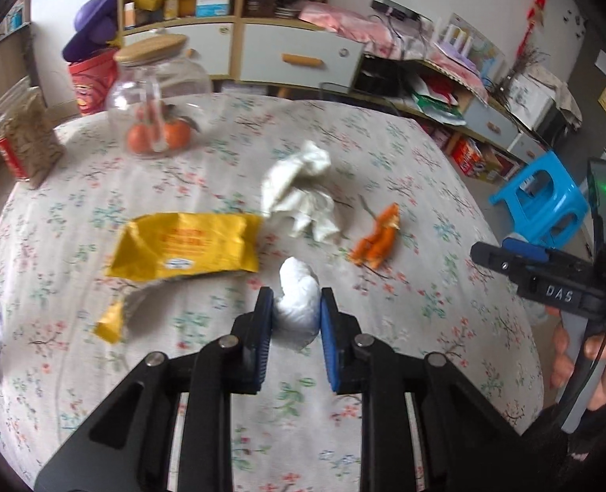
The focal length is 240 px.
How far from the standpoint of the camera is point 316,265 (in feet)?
0.680

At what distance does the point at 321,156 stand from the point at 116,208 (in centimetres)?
20.4

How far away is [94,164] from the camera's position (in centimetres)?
20.3

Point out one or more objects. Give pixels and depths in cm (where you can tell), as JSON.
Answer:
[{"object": "crumpled white paper", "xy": [300, 191], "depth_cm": 20.2}, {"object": "white crumpled tissue ball", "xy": [297, 302], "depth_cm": 10.6}, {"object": "floral tablecloth", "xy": [423, 175], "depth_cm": 31.6}, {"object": "glass jar", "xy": [158, 101]}, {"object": "yellow wrapper", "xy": [186, 244], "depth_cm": 17.7}]

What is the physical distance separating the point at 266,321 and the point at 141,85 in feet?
0.759

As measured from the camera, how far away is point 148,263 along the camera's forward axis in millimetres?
161

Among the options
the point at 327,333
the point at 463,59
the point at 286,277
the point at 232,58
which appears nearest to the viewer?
the point at 327,333

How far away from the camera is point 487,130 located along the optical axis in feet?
2.698

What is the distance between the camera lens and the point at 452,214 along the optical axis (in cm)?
28.8

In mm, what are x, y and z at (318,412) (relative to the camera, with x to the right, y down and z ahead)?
(12, 121, 145)

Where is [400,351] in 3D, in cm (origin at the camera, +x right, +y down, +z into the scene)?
(8.3, 9.0, 18.1)

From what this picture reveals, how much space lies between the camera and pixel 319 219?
21.2 centimetres

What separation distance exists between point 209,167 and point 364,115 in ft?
0.947

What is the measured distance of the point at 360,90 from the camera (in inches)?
27.20

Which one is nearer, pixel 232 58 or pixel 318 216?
pixel 318 216

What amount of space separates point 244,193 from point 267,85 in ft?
2.171

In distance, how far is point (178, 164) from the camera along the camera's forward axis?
0.737ft

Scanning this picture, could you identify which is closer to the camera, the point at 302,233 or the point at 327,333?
the point at 327,333
